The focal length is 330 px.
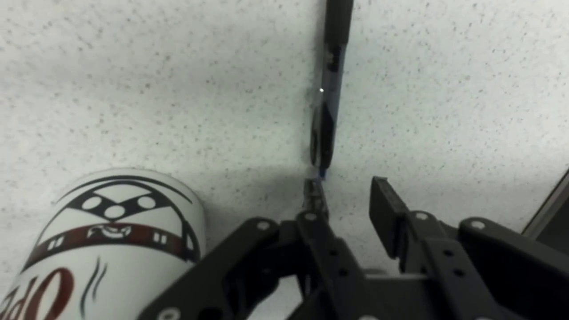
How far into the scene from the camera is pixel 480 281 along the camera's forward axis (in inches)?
3.38

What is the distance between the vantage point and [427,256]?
3.80 inches

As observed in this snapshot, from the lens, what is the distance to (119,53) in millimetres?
140

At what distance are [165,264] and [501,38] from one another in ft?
0.674

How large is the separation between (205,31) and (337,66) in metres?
0.063

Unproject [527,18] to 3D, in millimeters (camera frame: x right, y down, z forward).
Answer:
(128, -76, 173)

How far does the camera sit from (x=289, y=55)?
156 mm

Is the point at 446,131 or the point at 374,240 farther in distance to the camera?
the point at 374,240

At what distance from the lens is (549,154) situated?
9.39 inches

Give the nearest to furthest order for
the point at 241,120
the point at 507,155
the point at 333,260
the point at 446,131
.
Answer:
the point at 333,260
the point at 241,120
the point at 446,131
the point at 507,155

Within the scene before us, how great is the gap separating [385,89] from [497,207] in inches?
6.36

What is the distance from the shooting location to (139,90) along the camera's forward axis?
0.150 metres

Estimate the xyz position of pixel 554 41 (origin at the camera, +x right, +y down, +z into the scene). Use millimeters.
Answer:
(152, -68, 185)

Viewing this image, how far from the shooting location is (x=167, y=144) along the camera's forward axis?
0.552 ft

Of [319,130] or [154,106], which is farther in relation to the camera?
[319,130]

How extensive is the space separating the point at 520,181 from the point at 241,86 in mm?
226

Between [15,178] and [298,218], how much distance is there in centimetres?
14.2

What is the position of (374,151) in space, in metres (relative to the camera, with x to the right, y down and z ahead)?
(0.055, -0.006, 0.201)

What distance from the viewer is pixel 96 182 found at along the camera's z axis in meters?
0.165

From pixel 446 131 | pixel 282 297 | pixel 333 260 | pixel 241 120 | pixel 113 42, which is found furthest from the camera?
pixel 282 297

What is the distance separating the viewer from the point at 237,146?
0.178 m
